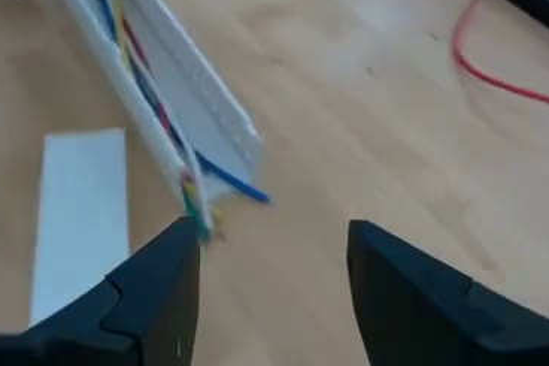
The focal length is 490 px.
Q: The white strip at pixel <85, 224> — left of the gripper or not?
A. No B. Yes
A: B
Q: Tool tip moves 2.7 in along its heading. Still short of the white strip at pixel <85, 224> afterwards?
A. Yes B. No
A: A
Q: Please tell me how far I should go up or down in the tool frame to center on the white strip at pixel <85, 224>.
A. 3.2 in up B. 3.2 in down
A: B
